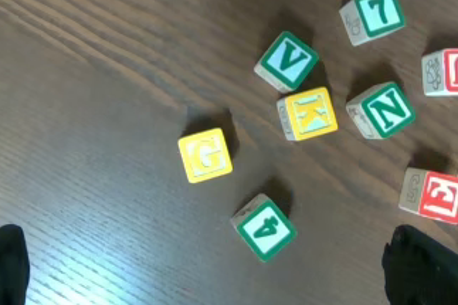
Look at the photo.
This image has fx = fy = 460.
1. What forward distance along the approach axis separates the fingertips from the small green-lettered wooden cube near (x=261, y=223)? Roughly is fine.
approximately 16 cm
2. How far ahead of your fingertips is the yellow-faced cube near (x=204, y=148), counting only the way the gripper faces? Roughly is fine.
approximately 19 cm
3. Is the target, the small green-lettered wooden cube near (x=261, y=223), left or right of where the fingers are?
right
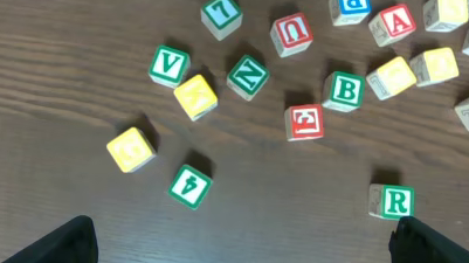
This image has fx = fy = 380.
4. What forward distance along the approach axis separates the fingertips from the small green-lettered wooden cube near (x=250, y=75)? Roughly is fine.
approximately 26 cm
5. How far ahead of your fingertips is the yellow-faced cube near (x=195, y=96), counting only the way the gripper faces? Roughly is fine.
approximately 25 cm
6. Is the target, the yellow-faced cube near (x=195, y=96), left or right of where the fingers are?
left
